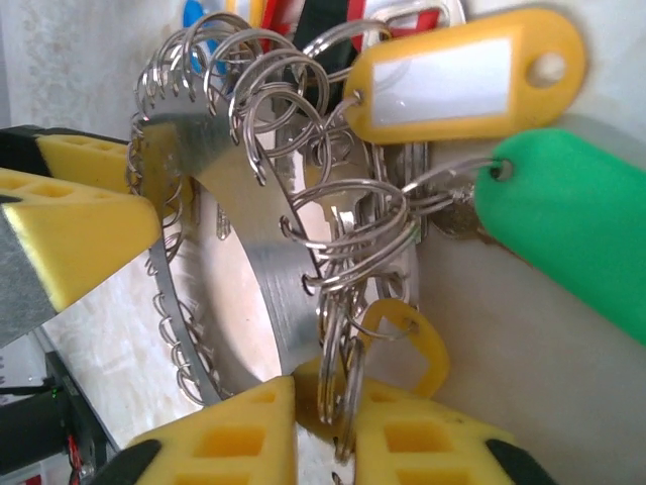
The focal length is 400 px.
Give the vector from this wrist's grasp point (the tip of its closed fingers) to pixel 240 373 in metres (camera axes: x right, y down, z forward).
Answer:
(-0.034, 0.015, 0.065)

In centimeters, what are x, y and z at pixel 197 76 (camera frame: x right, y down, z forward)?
(-3.3, -4.5, 10.4)

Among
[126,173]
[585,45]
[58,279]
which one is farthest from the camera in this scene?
[126,173]

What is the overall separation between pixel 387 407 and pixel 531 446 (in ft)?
0.109

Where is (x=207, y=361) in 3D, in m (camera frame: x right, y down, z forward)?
(-0.049, 0.048, 0.166)

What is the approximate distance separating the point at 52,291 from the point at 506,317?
0.120 m

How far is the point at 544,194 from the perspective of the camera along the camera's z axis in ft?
0.210

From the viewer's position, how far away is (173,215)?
16.3 centimetres

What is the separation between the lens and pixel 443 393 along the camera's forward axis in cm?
9.5

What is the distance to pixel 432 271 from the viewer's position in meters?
0.093

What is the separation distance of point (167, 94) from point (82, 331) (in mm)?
317

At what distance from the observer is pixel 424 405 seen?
0.075 metres

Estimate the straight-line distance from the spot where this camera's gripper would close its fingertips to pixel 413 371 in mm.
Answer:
23

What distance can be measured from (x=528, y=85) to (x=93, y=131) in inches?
11.28

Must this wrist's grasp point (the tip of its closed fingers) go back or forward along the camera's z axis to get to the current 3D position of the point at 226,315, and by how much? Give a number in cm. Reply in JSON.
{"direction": "forward", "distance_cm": 7.1}

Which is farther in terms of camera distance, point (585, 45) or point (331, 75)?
point (331, 75)

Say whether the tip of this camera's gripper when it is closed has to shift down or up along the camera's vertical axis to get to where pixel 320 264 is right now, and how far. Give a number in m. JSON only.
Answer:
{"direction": "up", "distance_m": 0.032}

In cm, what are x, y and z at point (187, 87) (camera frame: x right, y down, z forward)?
(-3.7, -4.4, 10.9)

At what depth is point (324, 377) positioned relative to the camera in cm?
7.9

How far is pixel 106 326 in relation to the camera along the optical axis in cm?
29.7

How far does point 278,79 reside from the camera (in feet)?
0.311

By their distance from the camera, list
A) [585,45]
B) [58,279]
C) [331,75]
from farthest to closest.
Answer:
[58,279], [331,75], [585,45]

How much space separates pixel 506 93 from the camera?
0.225ft

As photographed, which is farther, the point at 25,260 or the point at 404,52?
the point at 25,260

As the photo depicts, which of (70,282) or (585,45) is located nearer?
(585,45)

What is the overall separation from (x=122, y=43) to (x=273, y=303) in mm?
199

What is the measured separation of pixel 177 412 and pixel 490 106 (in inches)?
8.47
